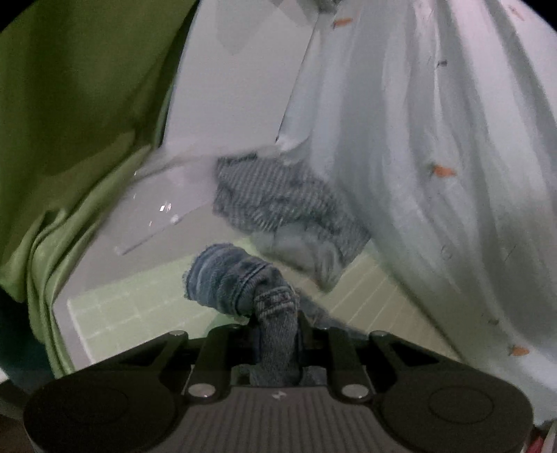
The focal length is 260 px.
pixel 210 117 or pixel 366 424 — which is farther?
pixel 210 117

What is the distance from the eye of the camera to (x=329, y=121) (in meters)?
0.635

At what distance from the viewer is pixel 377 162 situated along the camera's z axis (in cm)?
58.3

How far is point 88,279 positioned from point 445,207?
69.9 cm

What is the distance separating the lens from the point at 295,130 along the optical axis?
0.718 metres

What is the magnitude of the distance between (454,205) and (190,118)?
2.089ft

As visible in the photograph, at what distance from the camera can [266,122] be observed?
27.70 inches

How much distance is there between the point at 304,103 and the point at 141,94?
0.460 metres

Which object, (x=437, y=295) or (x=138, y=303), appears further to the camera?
(x=437, y=295)

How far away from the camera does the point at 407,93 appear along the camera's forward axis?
46.9cm

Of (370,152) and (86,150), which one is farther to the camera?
(370,152)

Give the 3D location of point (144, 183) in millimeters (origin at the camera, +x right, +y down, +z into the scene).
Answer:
(-278, -147, 458)

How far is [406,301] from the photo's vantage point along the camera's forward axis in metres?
0.608

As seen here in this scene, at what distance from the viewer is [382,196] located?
0.603 meters

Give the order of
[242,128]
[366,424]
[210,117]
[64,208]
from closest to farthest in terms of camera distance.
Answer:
[366,424] → [64,208] → [210,117] → [242,128]

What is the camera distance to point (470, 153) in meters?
0.419

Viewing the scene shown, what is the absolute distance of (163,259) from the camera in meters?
0.389

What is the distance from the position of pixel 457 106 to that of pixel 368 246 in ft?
1.483

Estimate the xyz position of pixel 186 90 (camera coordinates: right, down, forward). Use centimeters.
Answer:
(-20.9, -35.9, 45.1)

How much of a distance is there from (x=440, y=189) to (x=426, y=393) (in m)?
0.579

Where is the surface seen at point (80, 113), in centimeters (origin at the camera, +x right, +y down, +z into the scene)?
(-35.9, -25.5, 30.3)

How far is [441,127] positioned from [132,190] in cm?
66.3

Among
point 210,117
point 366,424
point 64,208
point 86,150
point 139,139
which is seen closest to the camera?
point 366,424
